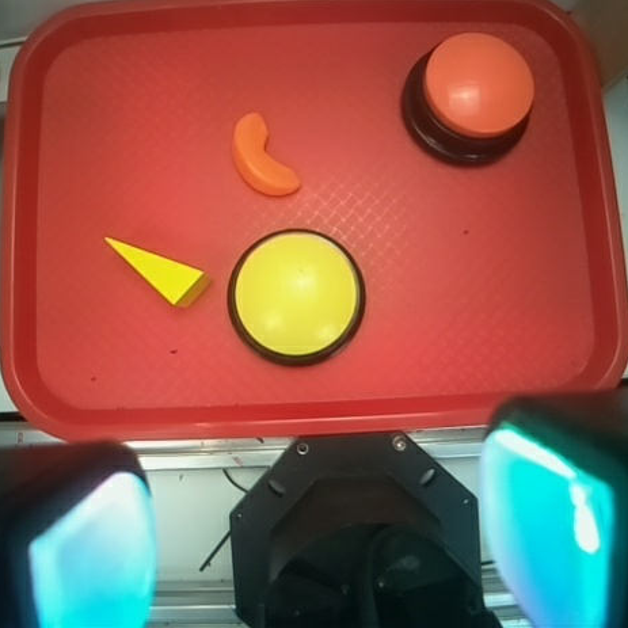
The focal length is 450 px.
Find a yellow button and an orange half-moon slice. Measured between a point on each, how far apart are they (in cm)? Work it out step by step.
Yellow button: at (297, 297), depth: about 25.9 cm
Orange half-moon slice: at (262, 156), depth: about 28.4 cm
Offset across the image: about 9.4 cm
Depth offset = 28.4 - 25.9 = 2.5 cm
Straight-line distance = sqrt(offset across the image^2 + depth offset^2) = sqrt(9.4^2 + 2.5^2) = 9.7 cm
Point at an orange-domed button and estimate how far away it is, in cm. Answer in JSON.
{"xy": [472, 94], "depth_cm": 26.6}
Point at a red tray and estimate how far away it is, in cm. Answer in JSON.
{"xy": [475, 330], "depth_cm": 29.3}
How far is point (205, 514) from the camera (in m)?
0.284
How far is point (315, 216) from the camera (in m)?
0.297
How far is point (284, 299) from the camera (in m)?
0.259
